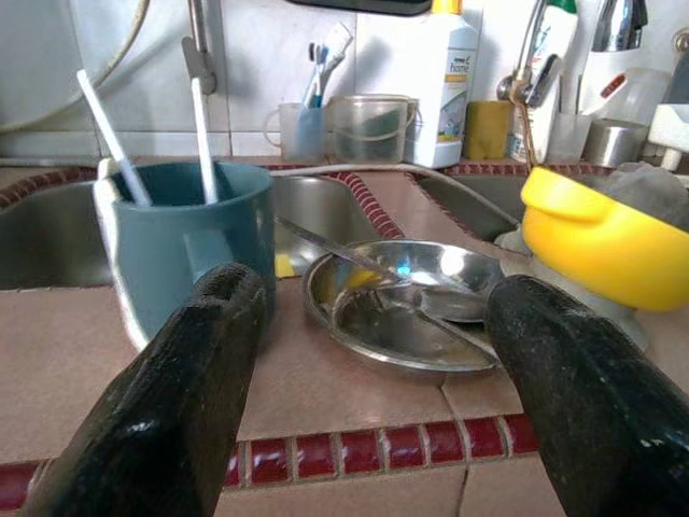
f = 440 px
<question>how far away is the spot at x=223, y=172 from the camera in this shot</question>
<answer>roughly 0.247 m</answer>
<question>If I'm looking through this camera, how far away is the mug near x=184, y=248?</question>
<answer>roughly 0.177 m</answer>
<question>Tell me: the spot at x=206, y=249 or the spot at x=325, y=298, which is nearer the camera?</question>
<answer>the spot at x=206, y=249</answer>
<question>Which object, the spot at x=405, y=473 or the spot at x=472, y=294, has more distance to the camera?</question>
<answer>the spot at x=472, y=294</answer>
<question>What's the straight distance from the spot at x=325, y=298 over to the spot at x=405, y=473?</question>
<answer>roughly 0.116 m</answer>
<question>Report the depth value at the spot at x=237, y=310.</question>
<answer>roughly 0.081 m</answer>
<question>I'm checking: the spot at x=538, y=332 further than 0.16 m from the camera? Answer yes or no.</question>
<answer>no</answer>
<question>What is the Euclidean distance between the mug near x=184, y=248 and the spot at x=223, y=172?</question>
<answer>roughly 0.084 m</answer>
